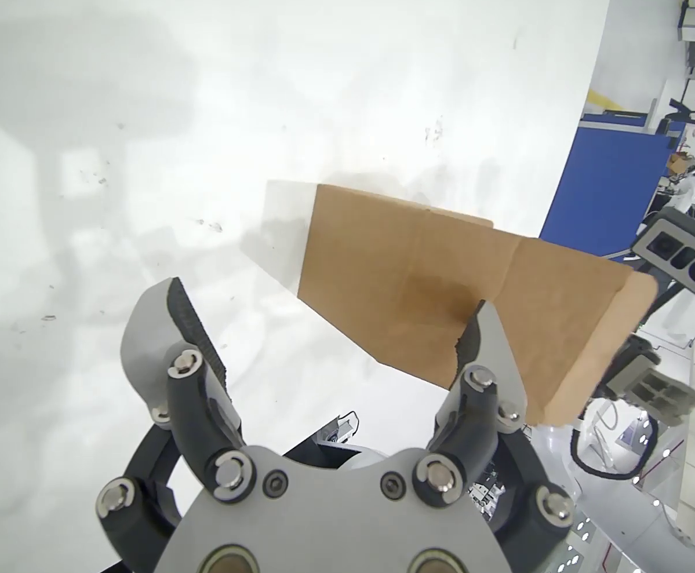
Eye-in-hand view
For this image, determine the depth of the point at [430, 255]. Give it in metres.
0.134 metres
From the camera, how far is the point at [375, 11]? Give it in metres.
0.152 metres
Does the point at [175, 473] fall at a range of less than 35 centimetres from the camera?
yes
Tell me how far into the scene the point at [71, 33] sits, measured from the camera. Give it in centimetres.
7.9 centimetres
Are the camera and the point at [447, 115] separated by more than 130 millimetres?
yes
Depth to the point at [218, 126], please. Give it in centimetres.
12.4 centimetres
